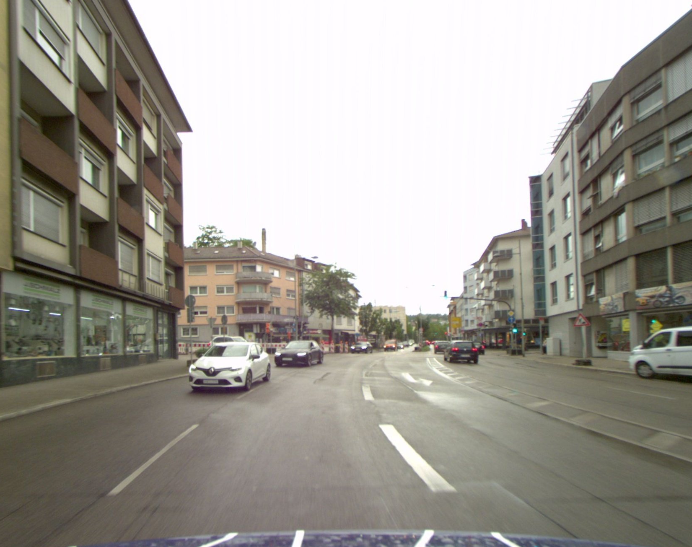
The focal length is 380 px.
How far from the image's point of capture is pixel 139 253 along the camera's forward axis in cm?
1885

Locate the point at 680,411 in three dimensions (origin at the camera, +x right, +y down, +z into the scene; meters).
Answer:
(7.20, 3.08, 8.88)

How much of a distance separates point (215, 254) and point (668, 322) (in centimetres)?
4635

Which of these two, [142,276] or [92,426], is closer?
[92,426]

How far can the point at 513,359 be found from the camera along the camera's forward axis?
30.3 meters

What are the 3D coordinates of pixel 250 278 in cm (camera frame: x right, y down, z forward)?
(-1280, 77, 4931)

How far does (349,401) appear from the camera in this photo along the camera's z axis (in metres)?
9.34

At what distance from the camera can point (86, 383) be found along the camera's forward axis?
11.6 metres

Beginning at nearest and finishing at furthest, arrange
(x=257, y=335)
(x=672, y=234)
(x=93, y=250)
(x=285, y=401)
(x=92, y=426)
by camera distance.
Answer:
(x=92, y=426) < (x=285, y=401) < (x=93, y=250) < (x=672, y=234) < (x=257, y=335)

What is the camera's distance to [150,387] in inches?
455

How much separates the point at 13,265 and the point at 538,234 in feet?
126

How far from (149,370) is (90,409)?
913cm

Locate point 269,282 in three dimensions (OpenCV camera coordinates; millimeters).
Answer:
(-10797, 1306, 51955)

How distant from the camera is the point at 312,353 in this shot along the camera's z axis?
21364 mm

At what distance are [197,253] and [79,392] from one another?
44221 mm

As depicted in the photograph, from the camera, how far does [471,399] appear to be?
9.86 metres

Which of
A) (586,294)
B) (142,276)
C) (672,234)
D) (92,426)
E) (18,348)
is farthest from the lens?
(586,294)

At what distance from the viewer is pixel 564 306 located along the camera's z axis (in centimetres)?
3247

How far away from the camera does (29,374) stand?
10.5m

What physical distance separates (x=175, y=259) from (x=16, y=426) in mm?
18564

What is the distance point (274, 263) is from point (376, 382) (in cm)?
4219

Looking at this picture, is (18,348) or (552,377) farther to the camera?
(552,377)
